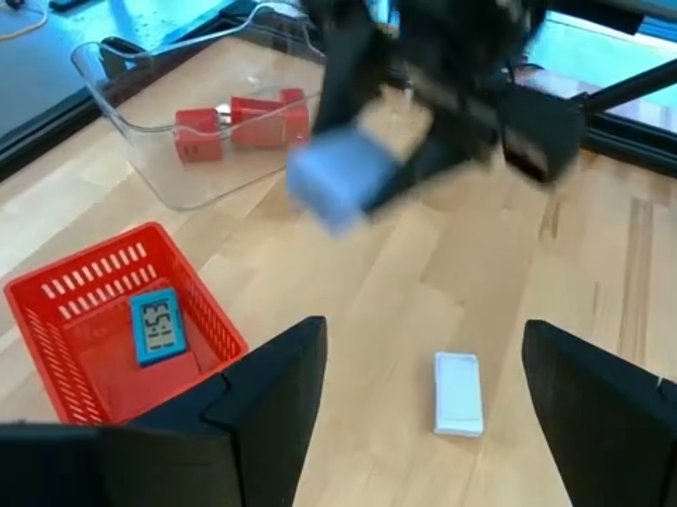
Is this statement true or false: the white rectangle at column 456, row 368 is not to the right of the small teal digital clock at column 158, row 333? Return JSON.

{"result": "false"}

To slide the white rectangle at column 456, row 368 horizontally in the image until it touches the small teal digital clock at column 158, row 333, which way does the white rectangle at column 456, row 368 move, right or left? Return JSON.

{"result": "left"}

